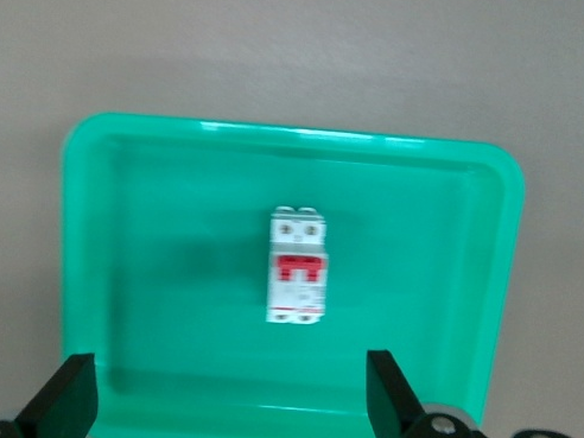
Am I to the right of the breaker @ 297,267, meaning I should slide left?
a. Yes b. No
b
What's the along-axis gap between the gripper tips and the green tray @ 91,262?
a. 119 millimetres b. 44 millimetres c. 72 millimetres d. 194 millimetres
d
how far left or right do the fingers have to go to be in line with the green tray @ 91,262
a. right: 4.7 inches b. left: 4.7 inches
b
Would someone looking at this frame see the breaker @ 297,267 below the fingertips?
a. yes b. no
b
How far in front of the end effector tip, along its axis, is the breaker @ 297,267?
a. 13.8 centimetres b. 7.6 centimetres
a
